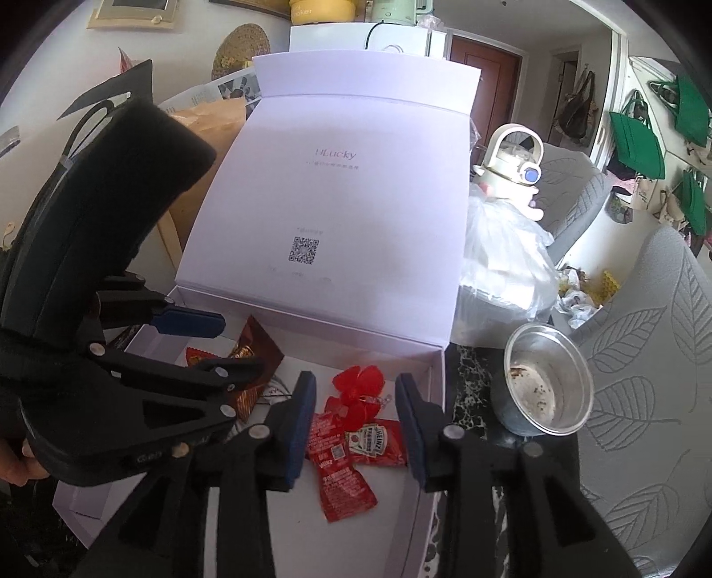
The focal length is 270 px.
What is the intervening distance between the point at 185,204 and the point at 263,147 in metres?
0.112

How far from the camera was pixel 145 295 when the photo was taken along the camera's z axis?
0.400ft

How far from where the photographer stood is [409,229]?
0.187 metres

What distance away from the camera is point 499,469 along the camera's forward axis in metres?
0.062

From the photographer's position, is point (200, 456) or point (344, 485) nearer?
point (200, 456)

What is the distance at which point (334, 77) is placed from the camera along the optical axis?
197mm

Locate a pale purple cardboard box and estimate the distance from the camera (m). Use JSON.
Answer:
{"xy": [438, 369], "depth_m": 0.169}

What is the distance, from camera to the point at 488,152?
0.306 meters

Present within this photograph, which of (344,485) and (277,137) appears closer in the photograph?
(344,485)

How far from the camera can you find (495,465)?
0.064 meters

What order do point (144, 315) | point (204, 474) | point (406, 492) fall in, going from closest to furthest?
point (204, 474), point (144, 315), point (406, 492)

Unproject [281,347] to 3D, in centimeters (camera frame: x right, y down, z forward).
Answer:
(-6.0, 3.3, 21.9)

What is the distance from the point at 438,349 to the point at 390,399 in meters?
0.058

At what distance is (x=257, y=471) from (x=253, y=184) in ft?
0.704

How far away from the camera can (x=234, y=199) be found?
204mm

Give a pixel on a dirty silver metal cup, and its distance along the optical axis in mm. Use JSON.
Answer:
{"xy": [545, 383], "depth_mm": 212}

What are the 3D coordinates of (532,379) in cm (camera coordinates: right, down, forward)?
(17.2, 6.9, 21.7)

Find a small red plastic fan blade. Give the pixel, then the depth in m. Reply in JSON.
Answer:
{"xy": [356, 385], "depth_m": 0.180}

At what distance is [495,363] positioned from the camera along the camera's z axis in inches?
9.35
